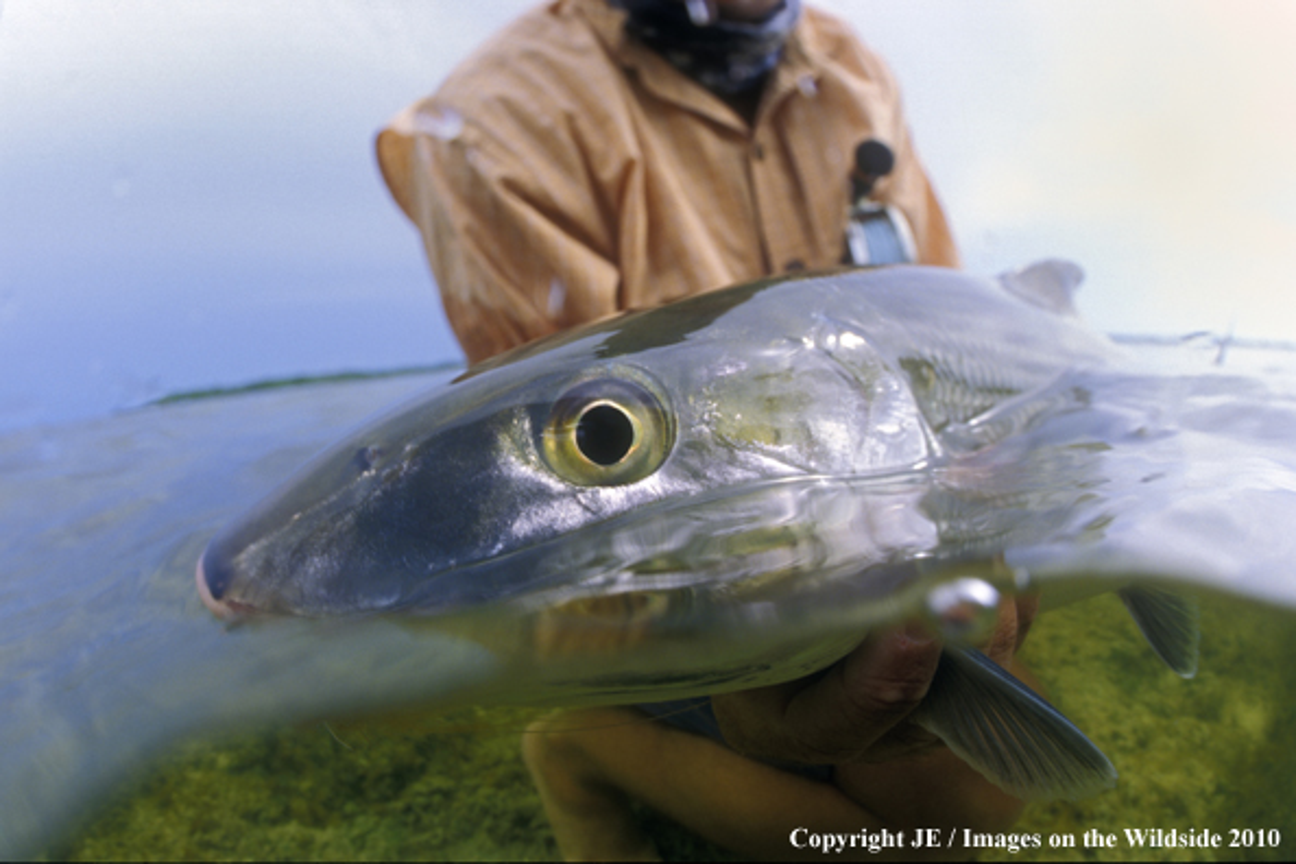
Prompt: Distance from camera to the spot at pixel (553, 511): does it exceed 40 cm?
1) No 2) Yes
Response: 1) No

Prompt: I'd like the distance from the camera to the fish body at pixel (697, 498).
1) 12.4 cm 2) 22.0 cm
Response: 2) 22.0 cm

Prompt: What's the 3D distance the fish body at pixel (697, 498) to the spot at pixel (513, 577)?
1) 13.2 cm 2) 8.3 cm 3) 5.2 cm 4) 3.2 cm
Response: 3) 5.2 cm

